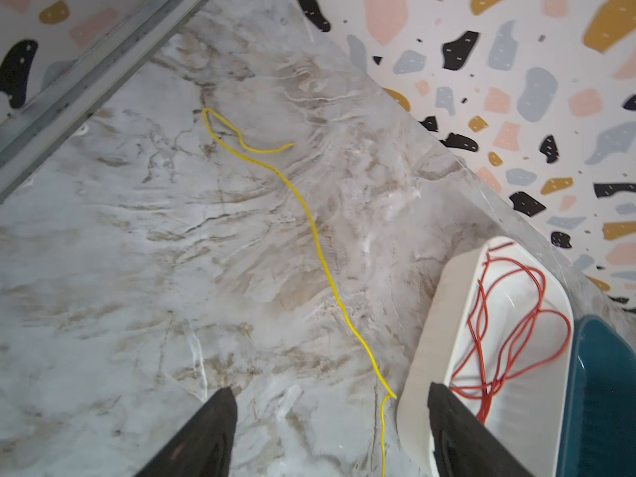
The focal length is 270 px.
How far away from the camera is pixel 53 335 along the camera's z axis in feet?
0.639

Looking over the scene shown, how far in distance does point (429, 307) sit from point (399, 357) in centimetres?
6.8

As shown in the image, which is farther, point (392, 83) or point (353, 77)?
point (392, 83)

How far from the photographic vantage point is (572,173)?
33.8 cm

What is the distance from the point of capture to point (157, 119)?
24.9 cm

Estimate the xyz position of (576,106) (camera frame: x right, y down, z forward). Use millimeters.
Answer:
(281, -134, 281)

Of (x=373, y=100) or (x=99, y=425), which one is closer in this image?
(x=99, y=425)

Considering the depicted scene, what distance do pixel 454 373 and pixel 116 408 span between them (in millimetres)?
315

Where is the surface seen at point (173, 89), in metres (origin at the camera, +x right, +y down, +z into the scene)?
(-0.130, -0.126, 0.259)

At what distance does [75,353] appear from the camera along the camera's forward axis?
0.196 m

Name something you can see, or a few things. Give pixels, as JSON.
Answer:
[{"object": "yellow cable", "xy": [315, 235]}, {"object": "dark red cable", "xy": [506, 347]}]

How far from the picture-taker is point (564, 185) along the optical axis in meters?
0.354

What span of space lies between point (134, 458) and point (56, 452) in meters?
0.046

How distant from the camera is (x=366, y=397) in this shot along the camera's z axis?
0.258 meters

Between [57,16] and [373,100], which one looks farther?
[373,100]

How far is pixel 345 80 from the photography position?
33.1cm

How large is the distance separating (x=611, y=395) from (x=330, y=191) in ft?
1.530

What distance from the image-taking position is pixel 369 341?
0.890 ft
